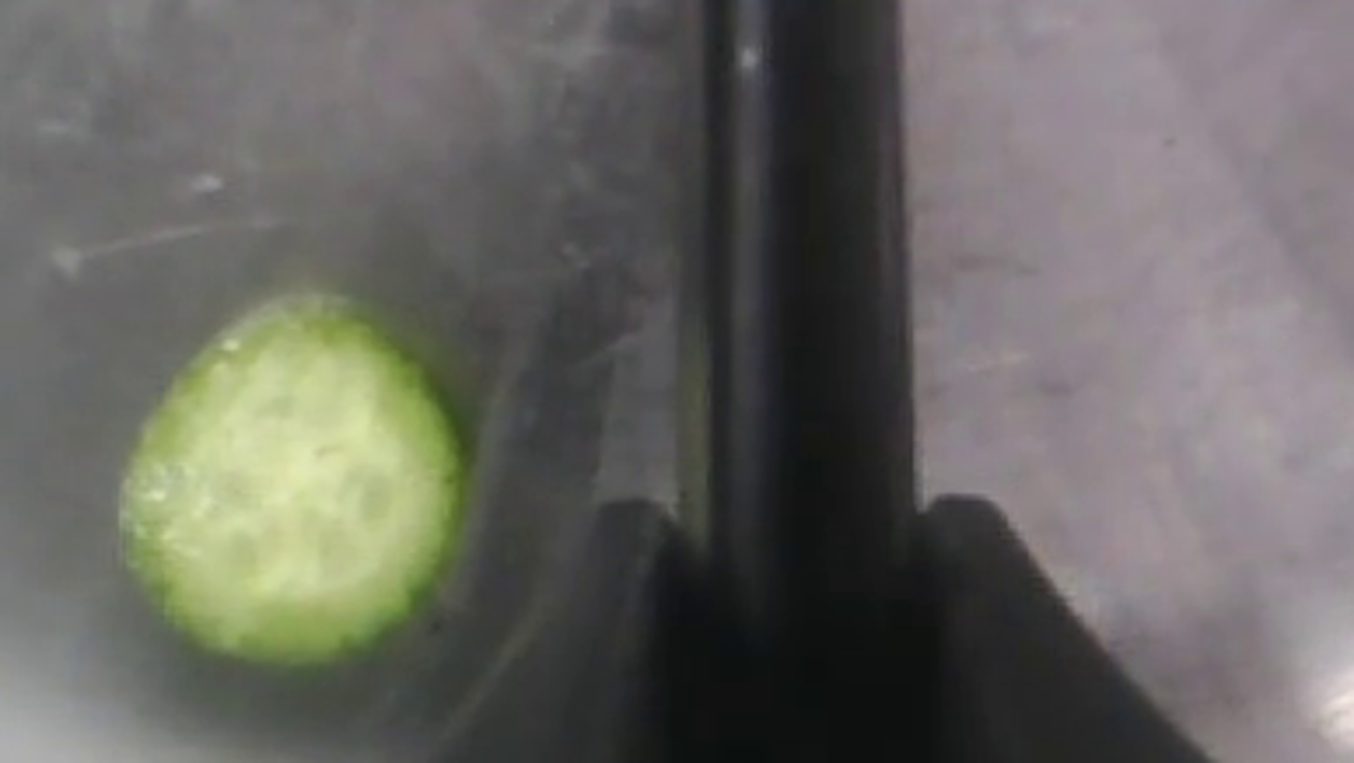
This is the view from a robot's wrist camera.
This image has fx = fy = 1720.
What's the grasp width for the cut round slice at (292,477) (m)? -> The cut round slice at (292,477): about 0.027 m.
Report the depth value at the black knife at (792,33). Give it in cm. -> Maybe 10.9 cm.
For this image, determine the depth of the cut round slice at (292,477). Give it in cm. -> Somewhere near 12.8 cm.
